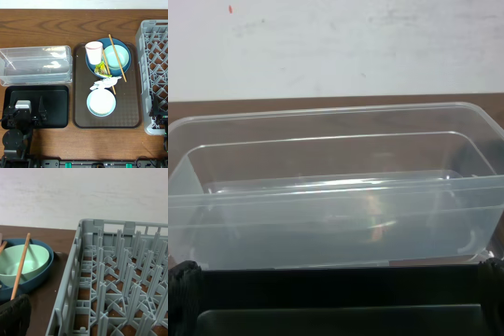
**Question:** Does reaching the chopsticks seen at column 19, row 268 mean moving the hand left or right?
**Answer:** Left

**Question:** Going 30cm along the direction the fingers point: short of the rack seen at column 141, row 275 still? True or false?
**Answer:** False

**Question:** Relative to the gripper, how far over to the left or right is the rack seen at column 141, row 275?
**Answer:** 9.2cm to the right

